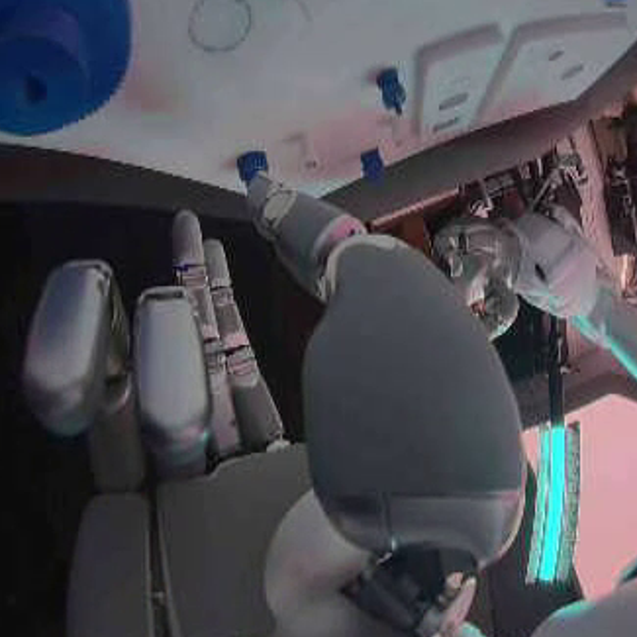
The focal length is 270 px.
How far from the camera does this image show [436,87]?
0.140 metres

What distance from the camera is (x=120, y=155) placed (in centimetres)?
10.8

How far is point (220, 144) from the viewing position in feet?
0.468

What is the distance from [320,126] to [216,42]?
0.334 ft

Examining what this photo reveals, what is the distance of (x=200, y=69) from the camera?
84mm

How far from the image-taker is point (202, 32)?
2.67 inches

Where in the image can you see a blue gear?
(32,28)

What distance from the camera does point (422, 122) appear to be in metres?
0.187

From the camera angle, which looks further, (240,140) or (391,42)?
(240,140)

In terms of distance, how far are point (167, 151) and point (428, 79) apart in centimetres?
16.3

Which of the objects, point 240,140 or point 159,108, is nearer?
point 159,108

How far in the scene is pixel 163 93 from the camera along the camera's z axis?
86 mm

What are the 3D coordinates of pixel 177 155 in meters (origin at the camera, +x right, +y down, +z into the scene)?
(-0.085, -0.079, 0.134)

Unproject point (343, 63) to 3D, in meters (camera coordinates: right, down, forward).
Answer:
(0.016, -0.104, 0.111)

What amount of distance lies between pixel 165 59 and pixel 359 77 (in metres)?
0.103

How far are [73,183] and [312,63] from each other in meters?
0.160

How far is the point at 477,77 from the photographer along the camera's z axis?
0.443 feet
